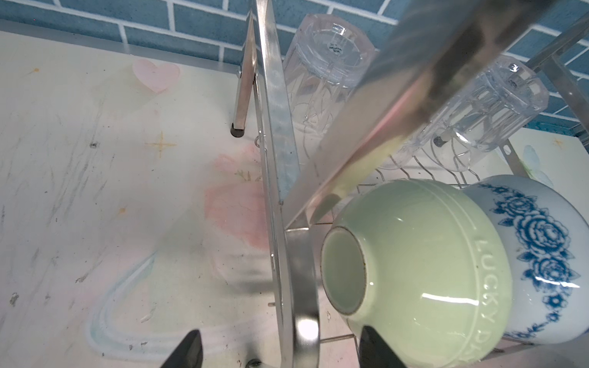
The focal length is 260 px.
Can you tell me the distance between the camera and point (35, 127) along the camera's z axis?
0.238 meters

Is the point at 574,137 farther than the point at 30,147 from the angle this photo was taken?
Yes

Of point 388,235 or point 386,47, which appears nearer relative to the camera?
point 386,47

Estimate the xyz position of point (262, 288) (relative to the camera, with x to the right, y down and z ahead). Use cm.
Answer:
(-3.0, 9.2, 24.0)

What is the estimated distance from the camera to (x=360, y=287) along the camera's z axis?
139mm

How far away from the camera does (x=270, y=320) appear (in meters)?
0.230

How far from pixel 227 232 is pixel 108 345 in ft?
0.399

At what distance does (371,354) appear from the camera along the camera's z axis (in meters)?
0.080

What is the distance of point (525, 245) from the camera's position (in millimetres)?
167

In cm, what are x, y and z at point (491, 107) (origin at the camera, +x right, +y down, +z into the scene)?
(17.6, -6.3, 24.5)

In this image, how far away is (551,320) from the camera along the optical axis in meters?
0.157

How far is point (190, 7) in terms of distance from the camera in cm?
30.7

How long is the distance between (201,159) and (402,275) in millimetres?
224

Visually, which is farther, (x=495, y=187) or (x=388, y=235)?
(x=495, y=187)

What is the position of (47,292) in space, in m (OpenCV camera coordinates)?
(-0.193, 0.079, 0.188)

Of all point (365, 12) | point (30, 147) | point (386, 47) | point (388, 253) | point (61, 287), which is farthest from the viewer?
point (365, 12)

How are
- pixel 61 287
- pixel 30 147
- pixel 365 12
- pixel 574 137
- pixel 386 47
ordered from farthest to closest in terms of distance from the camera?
pixel 574 137 > pixel 365 12 > pixel 30 147 > pixel 61 287 > pixel 386 47

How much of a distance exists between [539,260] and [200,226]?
0.252 m

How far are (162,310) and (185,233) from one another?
0.063 meters

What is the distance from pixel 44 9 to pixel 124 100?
14.7 centimetres

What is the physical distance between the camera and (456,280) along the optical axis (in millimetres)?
127

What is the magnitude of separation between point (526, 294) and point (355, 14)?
1.041 ft

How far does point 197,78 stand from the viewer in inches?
12.69
